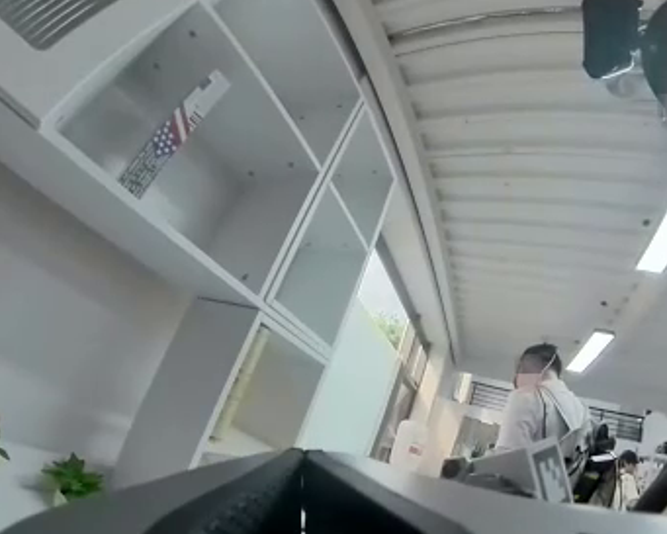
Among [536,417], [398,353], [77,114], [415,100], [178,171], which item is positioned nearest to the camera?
[77,114]

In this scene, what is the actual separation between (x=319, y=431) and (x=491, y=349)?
3.627 meters

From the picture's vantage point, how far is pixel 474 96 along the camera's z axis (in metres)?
1.594

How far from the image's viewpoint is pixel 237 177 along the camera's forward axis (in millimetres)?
714

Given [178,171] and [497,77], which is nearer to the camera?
[178,171]

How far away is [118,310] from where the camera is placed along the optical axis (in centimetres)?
51.7

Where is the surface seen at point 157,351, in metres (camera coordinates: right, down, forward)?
(-0.409, 0.190, 0.594)

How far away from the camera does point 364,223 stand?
0.894 m

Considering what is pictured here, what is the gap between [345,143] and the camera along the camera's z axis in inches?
27.64

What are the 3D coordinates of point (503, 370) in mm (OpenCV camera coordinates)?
(2593, 1480, 4015)

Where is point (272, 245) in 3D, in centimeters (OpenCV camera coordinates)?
(-11.3, -4.2, 54.9)

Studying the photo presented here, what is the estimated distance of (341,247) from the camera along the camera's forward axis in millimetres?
856

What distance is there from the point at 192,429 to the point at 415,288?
9.773 ft

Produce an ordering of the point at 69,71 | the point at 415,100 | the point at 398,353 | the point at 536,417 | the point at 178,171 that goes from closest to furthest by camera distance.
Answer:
the point at 69,71 → the point at 178,171 → the point at 536,417 → the point at 415,100 → the point at 398,353

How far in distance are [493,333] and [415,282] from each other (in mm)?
1926

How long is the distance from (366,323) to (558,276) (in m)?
1.923

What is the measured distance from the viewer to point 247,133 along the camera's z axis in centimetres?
58.2

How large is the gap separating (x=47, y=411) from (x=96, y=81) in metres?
0.589

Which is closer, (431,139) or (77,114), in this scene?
(77,114)

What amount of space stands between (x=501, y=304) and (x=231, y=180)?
138.17 inches

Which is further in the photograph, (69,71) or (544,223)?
(544,223)

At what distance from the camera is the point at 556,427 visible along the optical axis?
723 millimetres

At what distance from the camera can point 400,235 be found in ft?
8.114
